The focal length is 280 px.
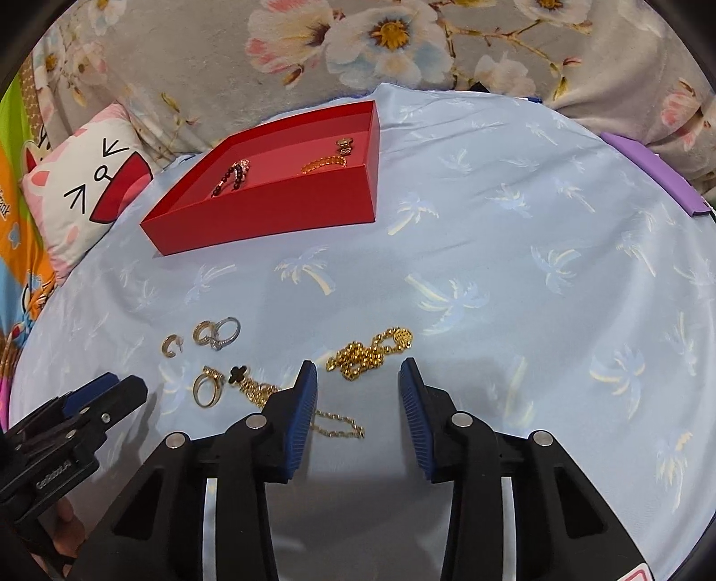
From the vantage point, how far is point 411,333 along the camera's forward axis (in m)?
0.141

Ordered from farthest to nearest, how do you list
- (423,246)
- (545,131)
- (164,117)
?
(164,117), (545,131), (423,246)

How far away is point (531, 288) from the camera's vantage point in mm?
143

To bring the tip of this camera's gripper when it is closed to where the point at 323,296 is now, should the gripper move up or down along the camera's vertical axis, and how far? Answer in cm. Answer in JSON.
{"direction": "up", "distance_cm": 3.9}

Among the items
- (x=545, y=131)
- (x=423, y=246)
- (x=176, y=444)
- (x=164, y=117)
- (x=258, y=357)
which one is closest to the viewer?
(x=176, y=444)

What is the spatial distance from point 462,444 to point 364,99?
52.3 cm

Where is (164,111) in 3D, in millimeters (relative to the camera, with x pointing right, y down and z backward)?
(-449, -434, -401)

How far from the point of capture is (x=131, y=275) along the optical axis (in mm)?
247

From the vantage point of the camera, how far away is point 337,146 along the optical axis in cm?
33.0

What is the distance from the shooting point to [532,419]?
0.097 metres

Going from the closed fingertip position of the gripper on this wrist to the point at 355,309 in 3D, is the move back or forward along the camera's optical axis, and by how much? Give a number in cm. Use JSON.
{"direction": "forward", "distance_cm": 2.8}

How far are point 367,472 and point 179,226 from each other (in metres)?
0.254

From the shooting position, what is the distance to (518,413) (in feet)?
0.332

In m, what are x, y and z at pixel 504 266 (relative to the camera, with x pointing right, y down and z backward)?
(0.091, -0.022, -0.158)

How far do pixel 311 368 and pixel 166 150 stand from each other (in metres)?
0.732

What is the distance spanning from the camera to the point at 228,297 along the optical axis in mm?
185

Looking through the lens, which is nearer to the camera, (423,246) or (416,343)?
(416,343)

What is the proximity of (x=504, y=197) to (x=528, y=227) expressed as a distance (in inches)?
1.67

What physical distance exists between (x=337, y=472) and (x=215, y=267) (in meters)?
0.188

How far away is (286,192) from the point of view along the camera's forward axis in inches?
7.43

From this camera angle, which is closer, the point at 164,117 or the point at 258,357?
the point at 258,357

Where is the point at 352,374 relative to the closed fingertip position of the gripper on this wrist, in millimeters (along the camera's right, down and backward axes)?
(-5, -1, -3)

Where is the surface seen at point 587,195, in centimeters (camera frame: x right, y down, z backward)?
(23.2, -10.8, -19.5)

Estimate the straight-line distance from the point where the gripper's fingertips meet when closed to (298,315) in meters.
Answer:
0.058

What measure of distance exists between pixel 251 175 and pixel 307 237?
199mm

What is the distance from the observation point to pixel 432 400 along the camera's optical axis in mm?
87

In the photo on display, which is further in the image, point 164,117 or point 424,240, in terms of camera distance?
point 164,117
